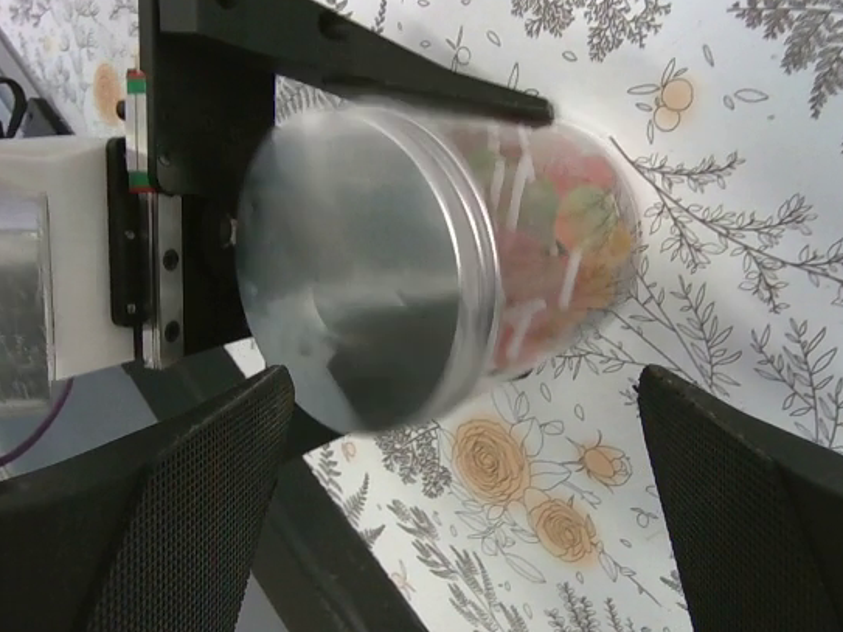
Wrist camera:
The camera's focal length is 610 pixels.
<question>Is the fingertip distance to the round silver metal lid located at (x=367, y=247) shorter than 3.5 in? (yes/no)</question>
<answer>yes</answer>
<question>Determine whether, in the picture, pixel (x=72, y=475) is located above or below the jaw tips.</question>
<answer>below</answer>
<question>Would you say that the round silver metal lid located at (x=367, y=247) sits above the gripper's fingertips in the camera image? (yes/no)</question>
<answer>yes</answer>
